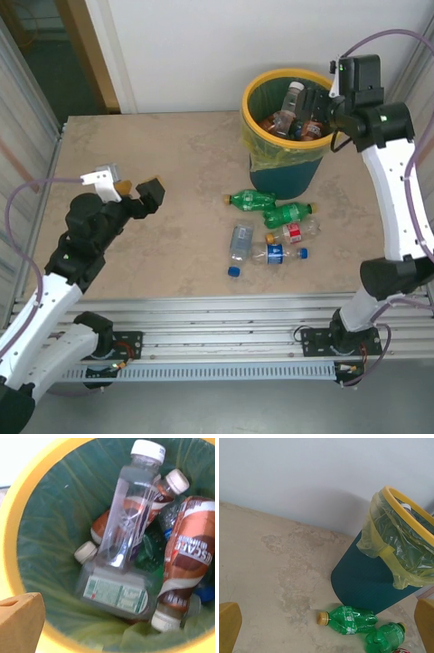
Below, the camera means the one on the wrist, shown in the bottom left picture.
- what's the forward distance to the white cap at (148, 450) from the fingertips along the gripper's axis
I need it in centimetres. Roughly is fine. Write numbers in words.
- twenty centimetres
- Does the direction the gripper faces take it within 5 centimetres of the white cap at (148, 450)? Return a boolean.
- true
